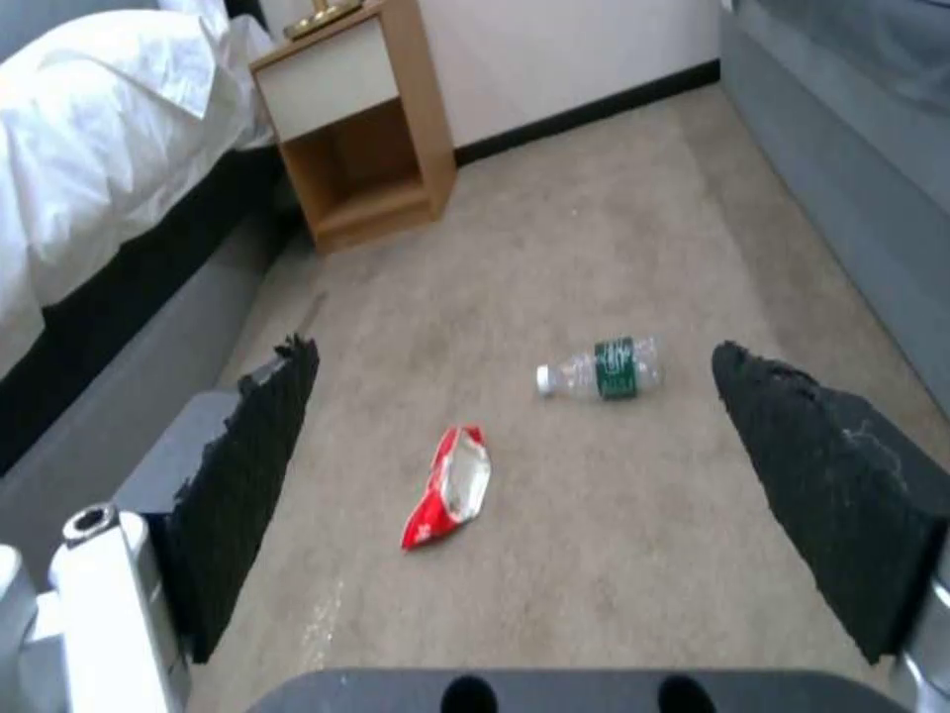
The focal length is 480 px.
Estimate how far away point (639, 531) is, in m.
0.558
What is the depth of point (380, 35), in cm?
117.1
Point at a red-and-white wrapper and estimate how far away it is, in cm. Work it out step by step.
Position in the image: (460, 471)
Endpoints: (428, 483), (481, 504)
Size in the image = √((481 - 428)² + (504 - 483)²) = 57 px
Real size ≈ 7.6 cm
Depth = focal length × real size / size in the image = 480 × 7.6 / 57 = 64.0 cm
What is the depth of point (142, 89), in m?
0.974
